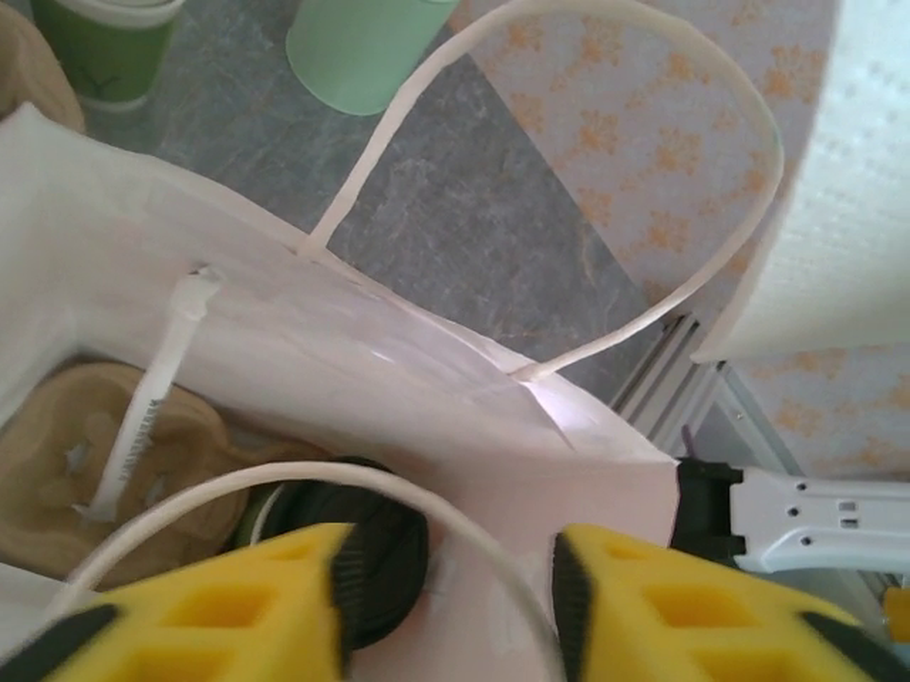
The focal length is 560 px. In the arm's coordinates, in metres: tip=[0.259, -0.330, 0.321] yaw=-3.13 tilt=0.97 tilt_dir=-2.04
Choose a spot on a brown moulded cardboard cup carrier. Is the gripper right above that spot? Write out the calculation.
Brown moulded cardboard cup carrier: at (86, 455)
Spot straight below the gripper: (176, 556)
Error right in the picture ≈ -0.058 m
Error up in the picture ≈ 0.054 m
Picture right, in the arm's axes = (cos(yaw), sin(yaw)) = (cos(-3.13), sin(-3.13)) = (-1.000, -0.012)
Picture up, in the arm's axes = (-sin(yaw), cos(yaw)) = (0.012, -1.000)
Move = error right × picture right + error up × picture up = -0.058 × (-1.000, -0.012) + 0.054 × (0.012, -1.000) = (0.059, -0.053) m
Goal = tip + move = (0.259, -0.330) + (0.059, -0.053) = (0.318, -0.383) m
Distance to move = √(0.059² + (-0.053)²) = 0.079 m
Lined up (within 0.02 m)? 0.079 ≥ 0.02, so no
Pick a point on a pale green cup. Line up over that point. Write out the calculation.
Pale green cup: at (363, 49)
Spot straight below the gripper: (176, 556)
Error right in the picture ≈ 0.063 m
Error up in the picture ≈ 0.371 m
Picture right, in the arm's axes = (cos(yaw), sin(yaw)) = (cos(-3.13), sin(-3.13)) = (-1.000, -0.012)
Picture up, in the arm's axes = (-sin(yaw), cos(yaw)) = (0.012, -1.000)
Move = error right × picture right + error up × picture up = 0.063 × (-1.000, -0.012) + 0.371 × (0.012, -1.000) = (-0.059, -0.372) m
Goal = tip + move = (0.259, -0.330) + (-0.059, -0.372) = (0.200, -0.702) m
Distance to move = √((-0.059)² + (-0.372)²) = 0.377 m
Lined up already (within 0.02 m)? 0.377 ≥ 0.02, so no
